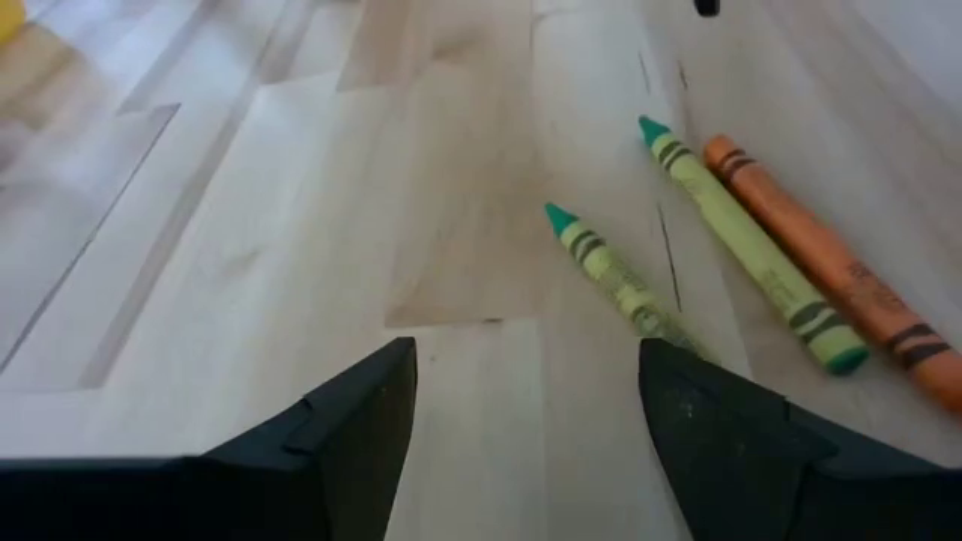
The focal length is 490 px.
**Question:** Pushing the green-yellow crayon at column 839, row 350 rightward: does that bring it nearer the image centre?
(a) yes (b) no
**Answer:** (b) no

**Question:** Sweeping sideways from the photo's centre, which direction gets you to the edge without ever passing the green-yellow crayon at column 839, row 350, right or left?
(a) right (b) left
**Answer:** (b) left

